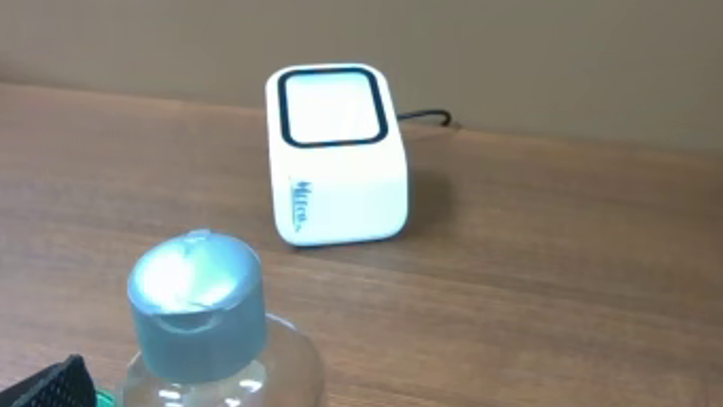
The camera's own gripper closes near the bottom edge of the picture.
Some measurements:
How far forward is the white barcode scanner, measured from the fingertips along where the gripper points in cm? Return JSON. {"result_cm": 35.0}
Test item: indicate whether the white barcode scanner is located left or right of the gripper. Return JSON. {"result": "left"}
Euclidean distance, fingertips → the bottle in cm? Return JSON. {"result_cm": 9.2}
